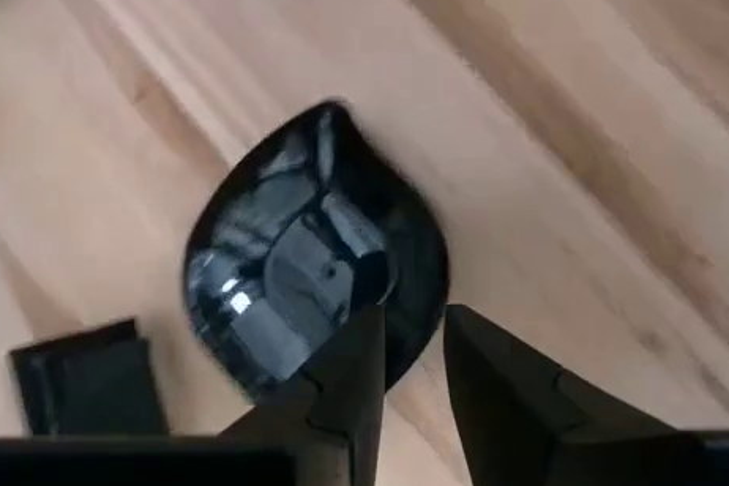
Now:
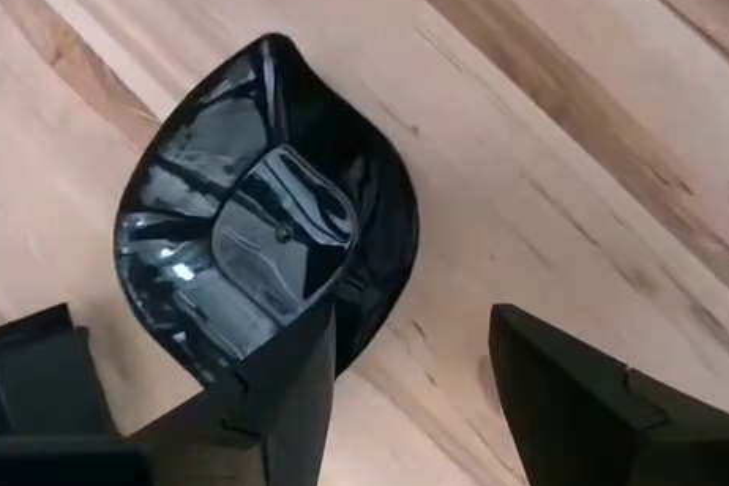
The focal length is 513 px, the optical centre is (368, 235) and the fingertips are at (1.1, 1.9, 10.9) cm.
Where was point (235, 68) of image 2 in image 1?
[290, 145]
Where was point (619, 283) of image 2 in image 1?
[631, 341]
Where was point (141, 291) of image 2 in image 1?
[204, 317]
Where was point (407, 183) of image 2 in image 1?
[439, 236]
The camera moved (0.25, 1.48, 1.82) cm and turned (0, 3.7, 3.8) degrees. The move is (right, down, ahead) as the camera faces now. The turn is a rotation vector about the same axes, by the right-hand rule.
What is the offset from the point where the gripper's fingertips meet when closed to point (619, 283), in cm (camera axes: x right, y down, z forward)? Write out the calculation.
Same point in image 1: (631, 341)
Lens distortion: small
With the camera's turn undone = (631, 341) rotated by (0, -3.7, -3.8) degrees = (597, 322)
Parallax in y = 322 - 283 = 39 px
Pixels from centre = 322 - 235 = 87 px
Depth = (focal length · move down - pixels from centre · move ahead) / parallax = (513 · 1.48 - 87 · 1.82) / 39 = (759.24 - 158.34) / 39 = 600.9 / 39 = 15.4 cm
Right of the camera = (x - centre x) · depth / focal length = (619 - 368) · 15.4 / 513 = 7.5 cm
Down from the camera = (y - centre y) · depth / focal length = (283 - 235) · 15.4 / 513 = 1.4 cm
From the fingertips = (right, down, depth) - fingertips = (7.5, 1.4, 15.4) - (1.1, 1.9, 10.9) = (6.4, -0.5, 4.5) cm
Is that point where the fingertips would close? no
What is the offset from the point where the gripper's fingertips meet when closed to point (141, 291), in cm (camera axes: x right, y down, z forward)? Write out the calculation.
Same point in image 1: (204, 317)
Lens distortion: small
With the camera's turn undone = (204, 317) rotated by (0, -3.7, -3.8) degrees = (173, 331)
Parallax in y = 331 - 291 = 40 px
Pixels from centre = 331 - 235 = 96 px
Depth = (focal length · move down - pixels from centre · move ahead) / parallax = (513 · 1.48 - 96 · 1.82) / 40 = (759.24 - 174.72) / 40 = 584.52 / 40 = 14.6 cm
Right of the camera = (x - centre x) · depth / focal length = (141 - 368) · 14.6 / 513 = -6.5 cm
Down from the camera = (y - centre y) · depth / focal length = (291 - 235) · 14.6 / 513 = 1.6 cm
From the fingertips = (right, down, depth) - fingertips = (-6.5, 1.6, 14.6) - (1.1, 1.9, 10.9) = (-7.6, -0.3, 3.7) cm
Is that point where the fingertips would close? no
